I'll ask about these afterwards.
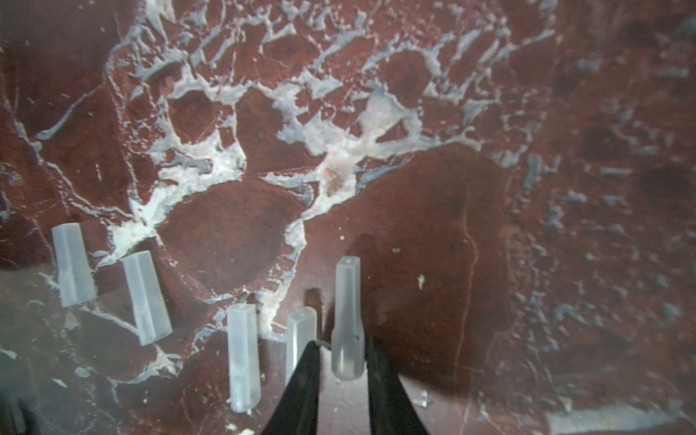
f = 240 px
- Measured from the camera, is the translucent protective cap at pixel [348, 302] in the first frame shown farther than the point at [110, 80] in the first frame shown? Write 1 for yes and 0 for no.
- 0
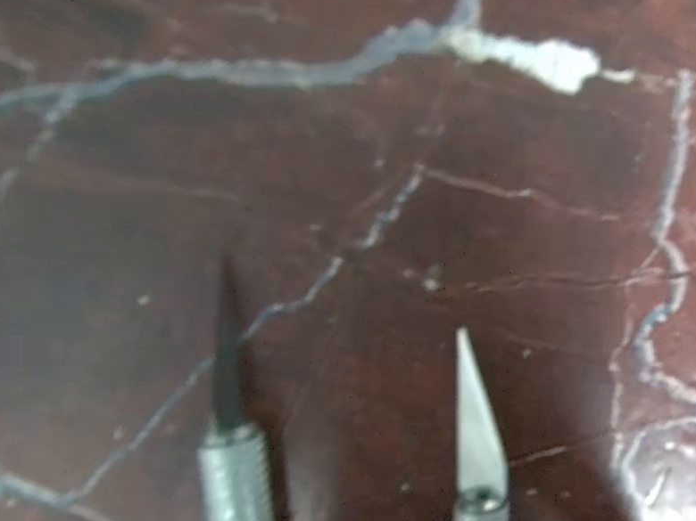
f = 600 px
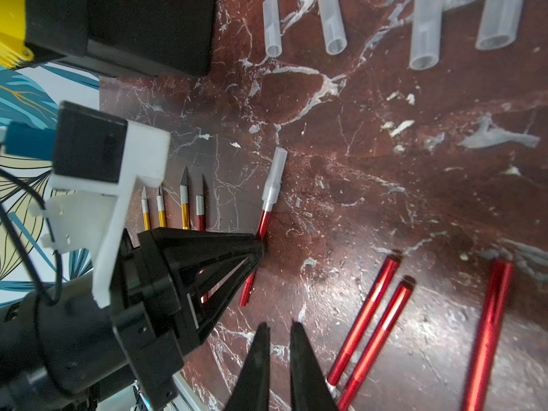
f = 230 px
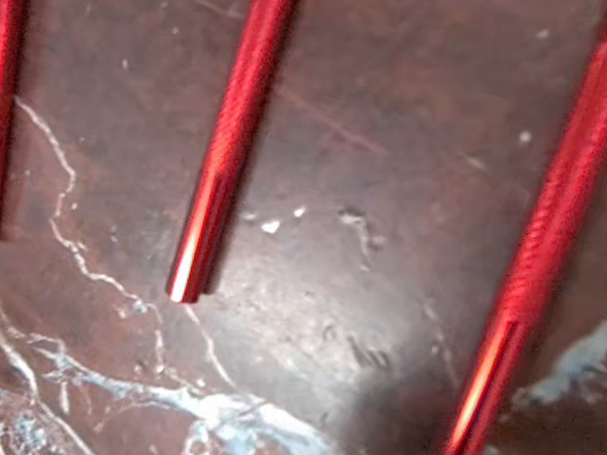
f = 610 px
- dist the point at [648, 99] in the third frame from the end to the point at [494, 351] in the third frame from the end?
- Going straight from the point at [648, 99] in the third frame from the end to the point at [494, 351] in the third frame from the end covers 1.6 inches.
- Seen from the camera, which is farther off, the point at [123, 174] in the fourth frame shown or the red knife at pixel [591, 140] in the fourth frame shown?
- Of the pair the point at [123, 174] in the fourth frame shown and the red knife at pixel [591, 140] in the fourth frame shown, the one farther out is the point at [123, 174] in the fourth frame shown.
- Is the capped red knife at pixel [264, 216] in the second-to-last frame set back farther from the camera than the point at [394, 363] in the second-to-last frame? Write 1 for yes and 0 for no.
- 1
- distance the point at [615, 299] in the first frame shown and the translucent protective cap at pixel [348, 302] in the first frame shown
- The translucent protective cap at pixel [348, 302] in the first frame shown lies at a distance from the point at [615, 299] in the first frame shown of about 3.2 inches.
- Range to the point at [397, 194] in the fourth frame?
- In camera coordinates, the point at [397, 194] in the fourth frame has a depth of 4.4 inches.
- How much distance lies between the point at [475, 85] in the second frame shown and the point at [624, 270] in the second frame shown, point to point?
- distance from the point at [475, 85] in the second frame shown to the point at [624, 270] in the second frame shown is roughly 1.3 inches
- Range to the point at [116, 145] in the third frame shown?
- The camera's distance to the point at [116, 145] in the third frame shown comes out to 4.3 inches.
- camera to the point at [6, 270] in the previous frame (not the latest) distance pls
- The camera depth at the point at [6, 270] in the previous frame (not the latest) is 19.5 inches.
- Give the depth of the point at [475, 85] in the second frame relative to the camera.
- In camera coordinates, the point at [475, 85] in the second frame has a depth of 3.3 inches.
